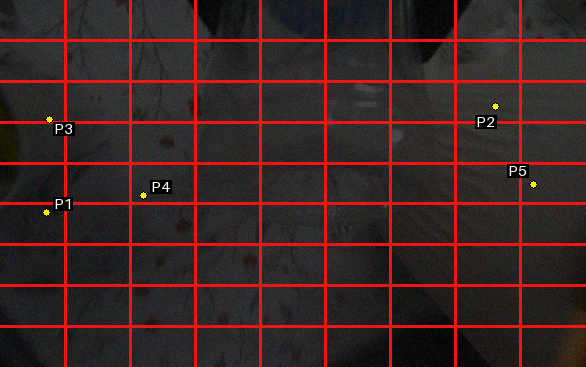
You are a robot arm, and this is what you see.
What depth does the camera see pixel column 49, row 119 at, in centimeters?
20.4 cm.
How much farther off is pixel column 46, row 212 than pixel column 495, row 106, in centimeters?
8.8 cm.
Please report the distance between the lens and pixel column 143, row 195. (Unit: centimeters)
30.6 cm.
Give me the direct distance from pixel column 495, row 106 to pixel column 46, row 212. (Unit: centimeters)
35.5 cm.
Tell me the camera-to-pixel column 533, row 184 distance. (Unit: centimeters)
15.2 cm.
